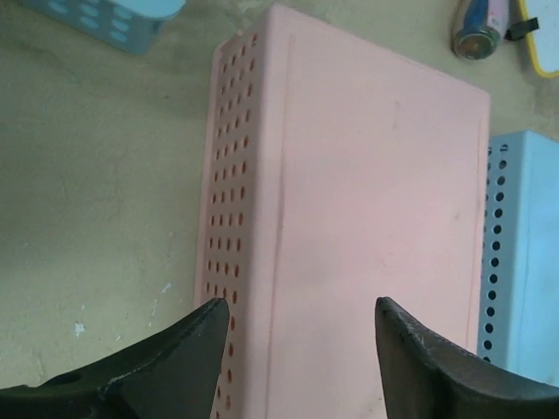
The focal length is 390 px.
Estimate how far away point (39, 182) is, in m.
0.219
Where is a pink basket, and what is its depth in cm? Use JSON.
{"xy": [347, 153], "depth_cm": 23.0}
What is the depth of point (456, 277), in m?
0.282
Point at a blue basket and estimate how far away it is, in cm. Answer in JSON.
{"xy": [551, 220], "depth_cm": 35.3}
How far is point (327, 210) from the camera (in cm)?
22.4
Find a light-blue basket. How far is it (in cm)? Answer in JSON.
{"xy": [126, 24], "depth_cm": 20.4}
